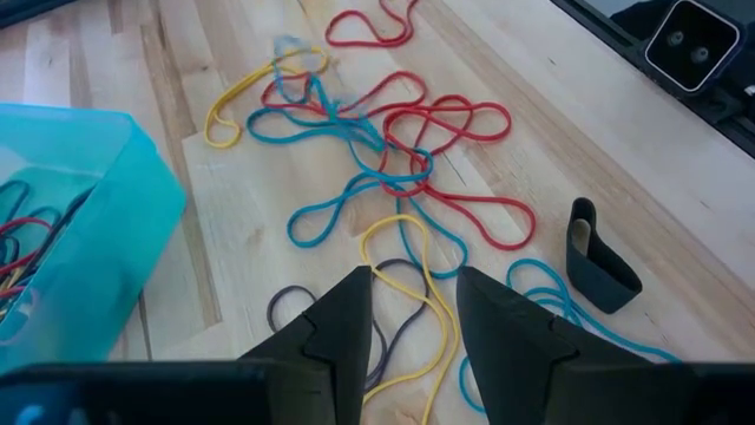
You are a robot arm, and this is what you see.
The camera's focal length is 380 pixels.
[request] Would the hand remain short of the mint-green bin @ x=72, y=149 following a 0.095 meters forward move along its axis?
[reply] yep
[request] Could you tell me how far to the left or right the mint-green bin @ x=72, y=149 is from the fingers (metres)?
[reply] Around 0.224 meters left.
[request] Need the vertical delta between the gripper's pointing axis and the mint-green bin @ x=72, y=149 in gripper coordinates. I need it in metres.
[reply] It's 0.010 meters up.
